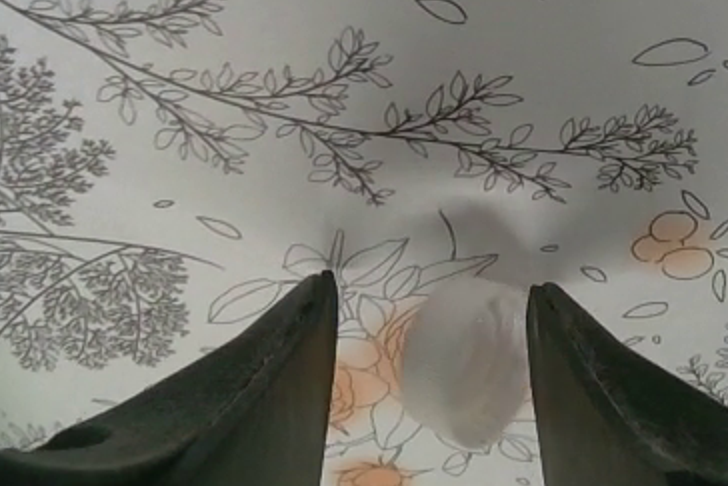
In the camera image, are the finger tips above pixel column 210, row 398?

yep

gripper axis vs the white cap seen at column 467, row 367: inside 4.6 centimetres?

yep

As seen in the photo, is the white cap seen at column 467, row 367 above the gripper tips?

nope

